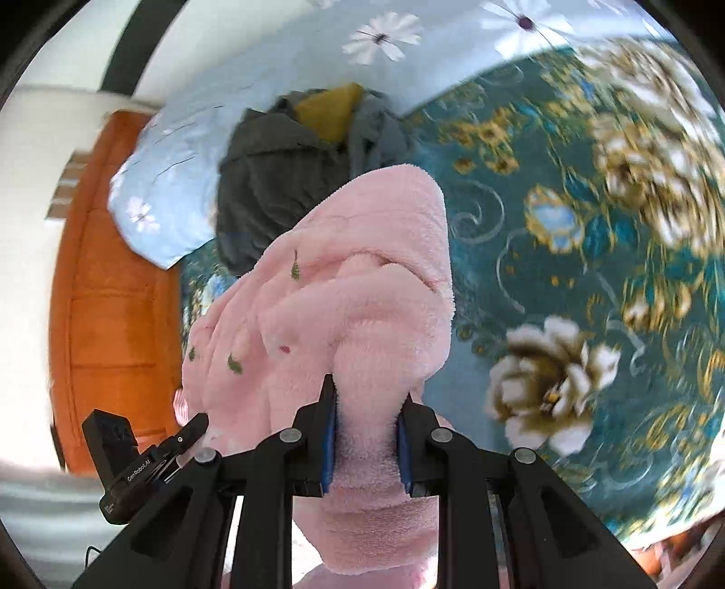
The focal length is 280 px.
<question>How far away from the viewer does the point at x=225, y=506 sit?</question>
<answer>60mm</answer>
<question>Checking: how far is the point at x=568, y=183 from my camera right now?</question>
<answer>236mm</answer>
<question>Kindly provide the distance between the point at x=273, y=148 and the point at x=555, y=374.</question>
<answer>468mm</answer>
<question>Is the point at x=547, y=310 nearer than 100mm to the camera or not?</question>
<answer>No</answer>
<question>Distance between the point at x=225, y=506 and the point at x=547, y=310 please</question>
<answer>318mm</answer>
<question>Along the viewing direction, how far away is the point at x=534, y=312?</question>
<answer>268mm</answer>
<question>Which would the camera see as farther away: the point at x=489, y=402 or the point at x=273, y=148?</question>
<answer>The point at x=273, y=148</answer>
